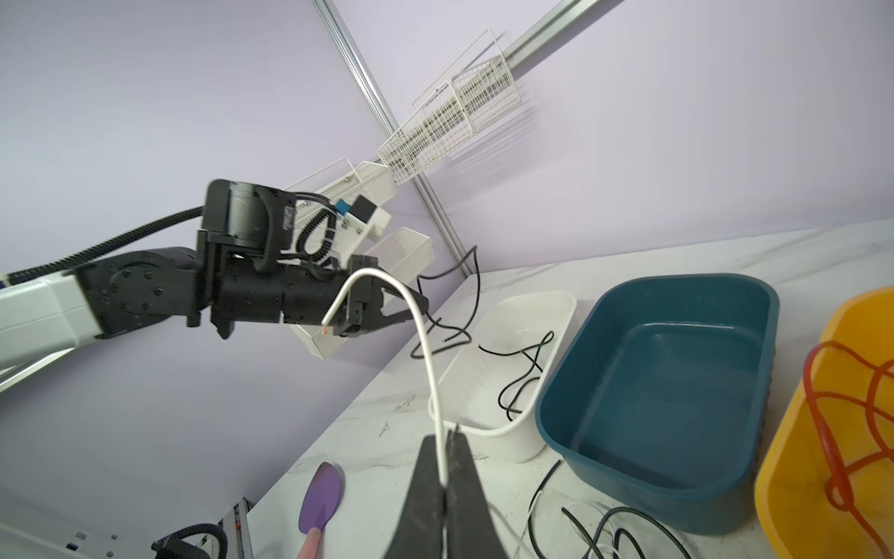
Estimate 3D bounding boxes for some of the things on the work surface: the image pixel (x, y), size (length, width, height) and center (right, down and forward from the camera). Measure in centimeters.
- blue plastic bin: [657, 403]; [24.6, 16.4, 6.9]; [21.1, 9.3, 31.8] cm

